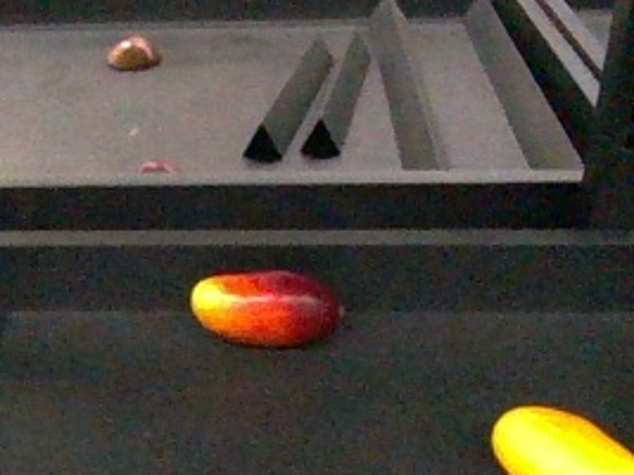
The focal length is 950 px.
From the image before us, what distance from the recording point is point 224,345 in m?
0.800

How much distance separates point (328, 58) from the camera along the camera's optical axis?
1.370 meters

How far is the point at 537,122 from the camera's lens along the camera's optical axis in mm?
1145

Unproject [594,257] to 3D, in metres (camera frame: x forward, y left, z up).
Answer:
(0.836, -0.236, -0.019)

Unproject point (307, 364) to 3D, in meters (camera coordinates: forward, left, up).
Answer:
(0.780, 0.009, -0.106)

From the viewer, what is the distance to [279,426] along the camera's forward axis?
2.323ft

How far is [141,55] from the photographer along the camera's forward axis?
1.392 meters

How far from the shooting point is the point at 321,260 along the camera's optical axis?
82.0 centimetres

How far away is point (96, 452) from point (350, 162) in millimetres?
529

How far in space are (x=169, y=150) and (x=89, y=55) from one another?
38.0cm

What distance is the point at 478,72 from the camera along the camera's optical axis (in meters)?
1.368

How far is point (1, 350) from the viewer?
0.782 meters

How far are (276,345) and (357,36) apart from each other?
2.549 ft

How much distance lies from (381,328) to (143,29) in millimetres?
903

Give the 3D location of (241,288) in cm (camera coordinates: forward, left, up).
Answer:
(78.6, 6.4, -4.3)

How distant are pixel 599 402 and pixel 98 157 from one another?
0.650m

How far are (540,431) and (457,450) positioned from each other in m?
0.069

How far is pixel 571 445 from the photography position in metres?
0.636
